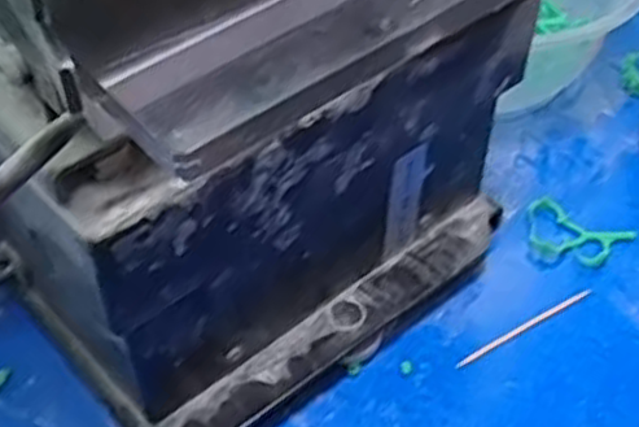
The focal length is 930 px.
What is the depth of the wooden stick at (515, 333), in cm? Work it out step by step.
Endpoints: (455, 367), (589, 290)
True size ~ 5.5 cm
Size in the image = sqrt((589 - 455)**2 + (367 - 290)**2) = 155 px
Distance from the camera = focal length * true size / size in the image = 930 * 5.5 / 155 = 33.0 cm
